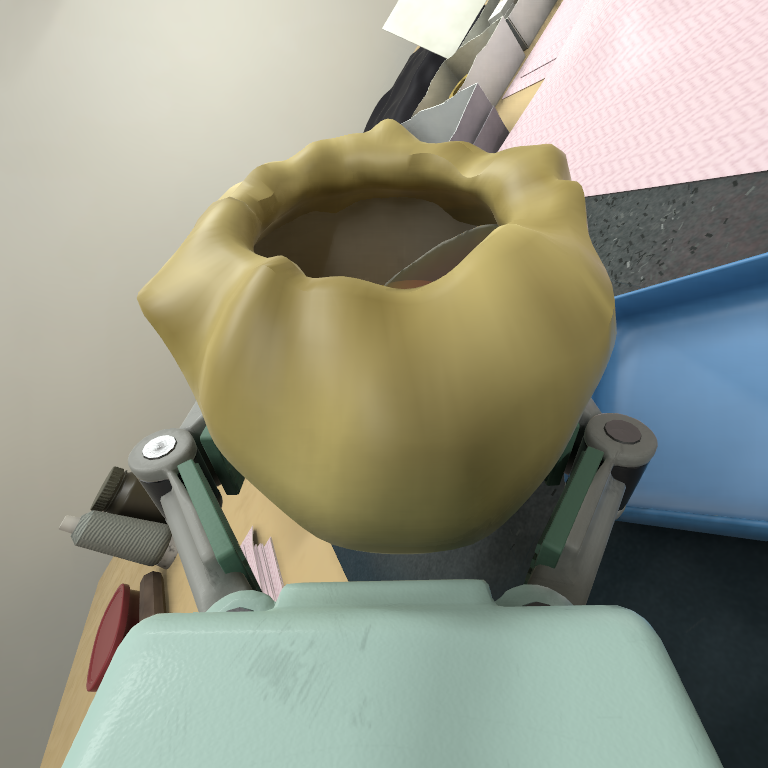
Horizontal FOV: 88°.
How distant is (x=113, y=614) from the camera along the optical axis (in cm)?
55.3

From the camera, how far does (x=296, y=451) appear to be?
61 millimetres

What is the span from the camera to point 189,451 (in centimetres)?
9.6

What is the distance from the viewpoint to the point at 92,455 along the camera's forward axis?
39.41 inches

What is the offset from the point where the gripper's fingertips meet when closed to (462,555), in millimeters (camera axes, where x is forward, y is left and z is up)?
(58, -37, -87)

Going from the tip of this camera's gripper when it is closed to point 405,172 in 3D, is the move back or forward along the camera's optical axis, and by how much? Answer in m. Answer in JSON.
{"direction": "back", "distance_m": 0.027}

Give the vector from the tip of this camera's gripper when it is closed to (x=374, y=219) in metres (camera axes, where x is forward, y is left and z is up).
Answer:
(-0.004, 0.005, 0.052)

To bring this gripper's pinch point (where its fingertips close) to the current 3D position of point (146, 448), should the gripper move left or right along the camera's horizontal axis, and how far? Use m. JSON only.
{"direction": "left", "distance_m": 0.059}

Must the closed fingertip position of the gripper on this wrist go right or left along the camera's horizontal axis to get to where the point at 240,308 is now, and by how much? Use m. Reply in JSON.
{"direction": "left", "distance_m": 0.023}

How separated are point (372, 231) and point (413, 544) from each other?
107 mm

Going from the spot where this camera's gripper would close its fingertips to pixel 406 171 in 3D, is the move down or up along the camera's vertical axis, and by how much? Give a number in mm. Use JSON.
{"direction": "up", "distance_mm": 56}

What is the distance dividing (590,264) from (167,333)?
0.075 metres

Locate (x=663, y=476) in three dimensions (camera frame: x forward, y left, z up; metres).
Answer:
(0.141, -0.099, -0.033)

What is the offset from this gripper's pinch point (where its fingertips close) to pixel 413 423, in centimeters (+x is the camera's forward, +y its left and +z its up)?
(-8.3, -0.3, -0.8)

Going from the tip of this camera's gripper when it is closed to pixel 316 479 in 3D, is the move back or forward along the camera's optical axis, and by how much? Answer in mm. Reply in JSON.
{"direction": "back", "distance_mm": 77}

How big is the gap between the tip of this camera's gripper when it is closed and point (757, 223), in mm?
161

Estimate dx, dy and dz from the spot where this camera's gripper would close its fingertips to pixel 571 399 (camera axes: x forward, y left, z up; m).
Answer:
(-0.073, -0.029, -0.005)

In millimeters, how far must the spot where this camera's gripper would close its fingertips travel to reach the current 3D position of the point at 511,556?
103

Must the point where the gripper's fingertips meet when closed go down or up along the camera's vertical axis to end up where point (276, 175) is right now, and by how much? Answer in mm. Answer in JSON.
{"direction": "up", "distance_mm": 50}

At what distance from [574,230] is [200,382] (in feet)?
0.243
